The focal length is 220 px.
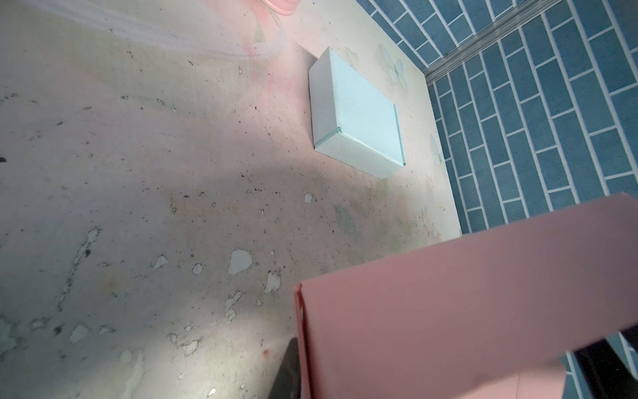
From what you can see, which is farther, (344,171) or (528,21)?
(528,21)

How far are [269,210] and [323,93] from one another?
0.153 metres

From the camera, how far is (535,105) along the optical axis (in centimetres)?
55.1

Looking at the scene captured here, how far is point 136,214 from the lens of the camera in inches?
5.72

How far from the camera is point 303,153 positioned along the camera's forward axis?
259mm

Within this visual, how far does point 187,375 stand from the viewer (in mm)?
145

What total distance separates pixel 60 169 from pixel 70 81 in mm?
54

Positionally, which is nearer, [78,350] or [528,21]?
[78,350]

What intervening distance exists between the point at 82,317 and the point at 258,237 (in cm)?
11.5

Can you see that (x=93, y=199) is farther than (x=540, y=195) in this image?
No

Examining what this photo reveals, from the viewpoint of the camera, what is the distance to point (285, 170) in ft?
0.774

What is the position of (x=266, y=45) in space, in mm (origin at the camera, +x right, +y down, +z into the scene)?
(-50, -185, 256)

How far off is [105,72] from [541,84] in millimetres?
827

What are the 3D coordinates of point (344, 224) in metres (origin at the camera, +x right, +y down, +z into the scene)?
(0.042, 0.008, 0.281)

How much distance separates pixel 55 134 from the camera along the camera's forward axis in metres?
0.129

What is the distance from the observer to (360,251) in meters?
0.291

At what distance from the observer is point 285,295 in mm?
205
